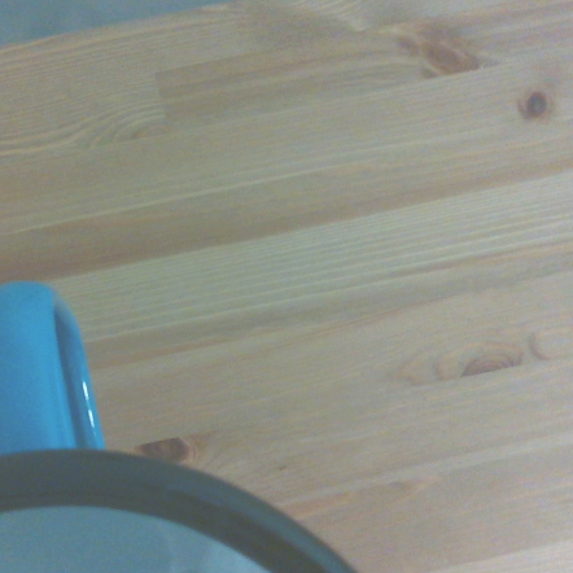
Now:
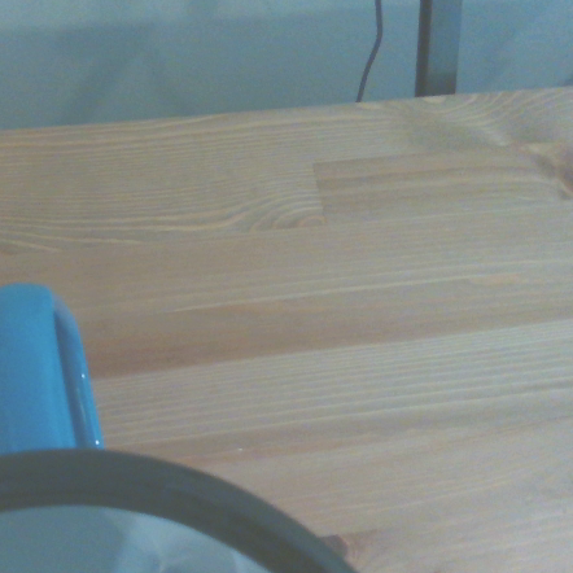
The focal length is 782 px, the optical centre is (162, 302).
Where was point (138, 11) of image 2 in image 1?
out of view
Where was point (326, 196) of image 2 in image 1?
[170, 103]
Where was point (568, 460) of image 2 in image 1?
[428, 345]
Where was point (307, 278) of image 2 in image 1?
[150, 187]
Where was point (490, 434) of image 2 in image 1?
[342, 325]
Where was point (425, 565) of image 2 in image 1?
[270, 462]
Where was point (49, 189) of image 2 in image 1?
out of view
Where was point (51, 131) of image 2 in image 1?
out of view
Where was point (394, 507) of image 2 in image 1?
[238, 406]
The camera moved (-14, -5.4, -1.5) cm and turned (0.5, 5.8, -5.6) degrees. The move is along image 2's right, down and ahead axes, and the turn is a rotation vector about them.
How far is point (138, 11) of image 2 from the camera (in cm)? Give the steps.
Same point in image 1: out of view, so can't triangulate
Estimated depth ~ 86.1 cm
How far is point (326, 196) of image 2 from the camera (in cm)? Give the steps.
Same point in image 1: (170, 103)
Lens distortion: small
With the camera's turn undone = (170, 103) rotated by (-0.5, -5.8, 5.6) degrees = (110, 108)
Parallax in x = 110 - 326 = -216 px
Pixels from centre = 110 - 162 = -52 px
Depth = (focal length * move right - pixels from centre * move ahead) / parallax = (782 * (-14) - (-52) * (-1.5)) / (-216) = (-10948 - 78) / (-216) = -11026 / (-216) = 51.0 cm
